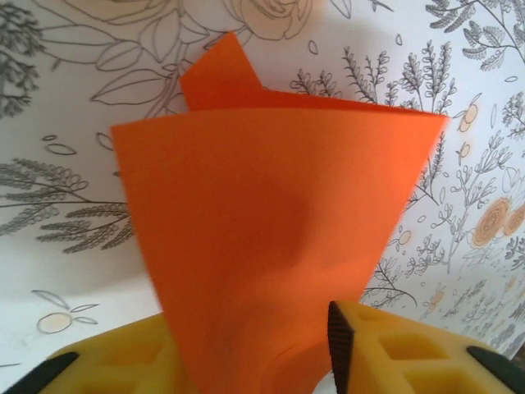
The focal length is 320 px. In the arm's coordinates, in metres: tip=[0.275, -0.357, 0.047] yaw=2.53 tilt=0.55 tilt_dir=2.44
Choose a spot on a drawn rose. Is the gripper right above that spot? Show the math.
Drawn rose: at (490, 222)
Spot straight below the gripper: (226, 257)
Offset right in the picture ≈ 0.196 m
Offset up in the picture ≈ -0.049 m, ignoring height (the point only appears above the landing spot because of the viewpoint)
Picture right, in the arm's axes = (cos(yaw), sin(yaw)) = (cos(2.53), sin(2.53)) = (-0.819, 0.574)
Picture up, in the arm's axes = (-sin(yaw), cos(yaw)) = (-0.574, -0.819)
Move = offset right × picture right + offset up × picture up = 0.196 × (-0.819, 0.574) + (-0.049) × (-0.574, -0.819) = (-0.132, 0.153) m
Target = tip + move = (0.275, -0.357) + (-0.132, 0.153) = (0.143, -0.204) m
Distance to move = √((-0.132)² + 0.153²) = 0.202 m
Lined up (within 0.02 m)? 0.202 ≥ 0.02, so no
